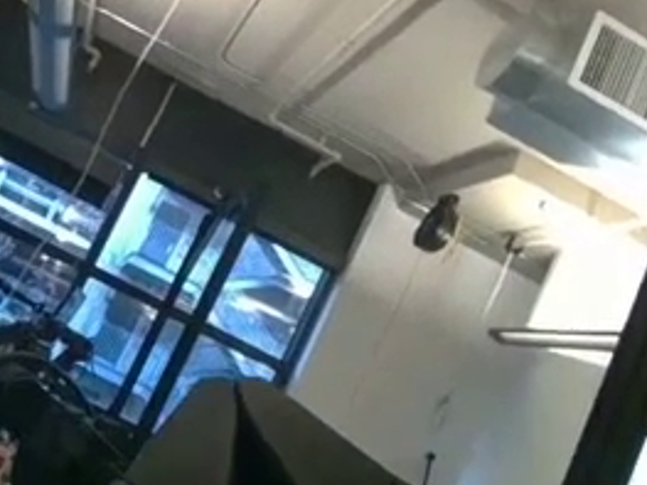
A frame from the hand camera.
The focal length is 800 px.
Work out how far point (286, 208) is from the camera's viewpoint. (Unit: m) 4.75
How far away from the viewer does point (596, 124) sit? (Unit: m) 2.88
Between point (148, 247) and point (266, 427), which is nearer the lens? point (266, 427)
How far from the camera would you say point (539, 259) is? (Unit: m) 4.79
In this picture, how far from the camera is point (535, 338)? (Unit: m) 4.24
